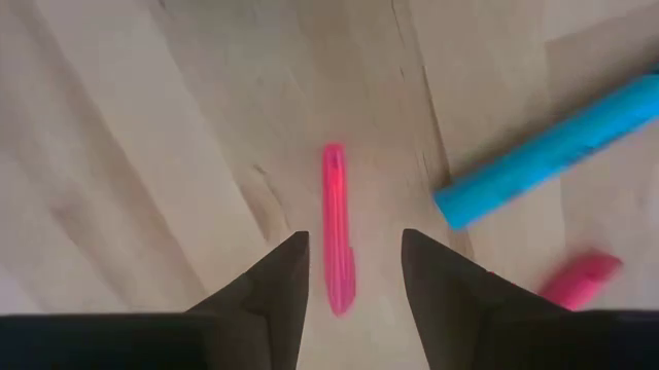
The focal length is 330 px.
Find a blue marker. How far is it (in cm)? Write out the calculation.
Pixel: (556, 149)
Edge pixels: (545, 131), (567, 169)
Span in the image = √((567 − 545)² + (169 − 131)²) = 44 px
Actual span ≈ 1.7 cm
Depth = focal length × actual span ÷ span in the image = 330 × 1.7 ÷ 44 = 12.8 cm
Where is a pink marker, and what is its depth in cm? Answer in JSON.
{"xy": [337, 226], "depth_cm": 16.1}
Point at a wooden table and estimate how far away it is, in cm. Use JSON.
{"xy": [155, 123], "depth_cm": 14.2}
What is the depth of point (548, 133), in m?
0.133
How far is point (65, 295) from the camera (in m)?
0.180
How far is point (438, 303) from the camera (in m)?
0.080
